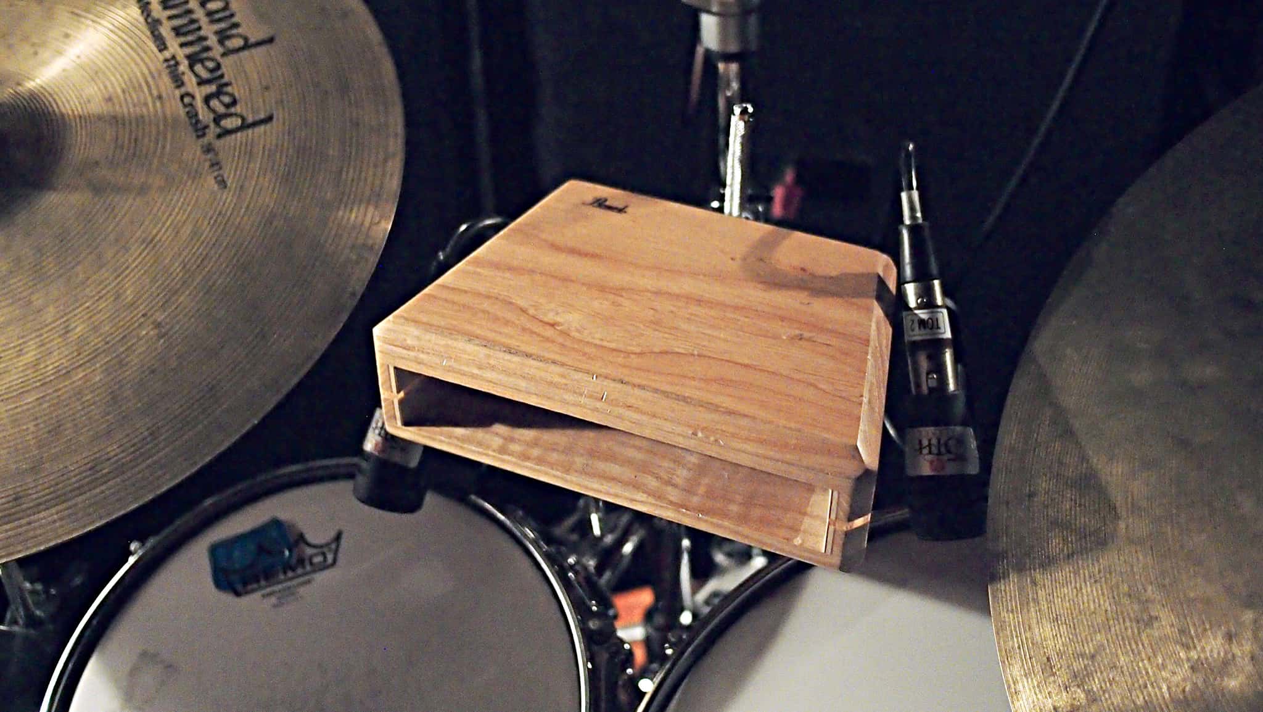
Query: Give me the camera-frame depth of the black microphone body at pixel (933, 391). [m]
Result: Approximately 0.566 m
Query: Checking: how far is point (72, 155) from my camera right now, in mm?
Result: Approximately 600 mm
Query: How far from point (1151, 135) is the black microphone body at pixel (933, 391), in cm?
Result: Approximately 28.5 cm
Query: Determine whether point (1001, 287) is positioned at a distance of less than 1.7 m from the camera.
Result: Yes
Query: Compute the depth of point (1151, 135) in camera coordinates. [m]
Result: Approximately 0.751 m
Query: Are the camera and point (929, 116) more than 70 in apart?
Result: No
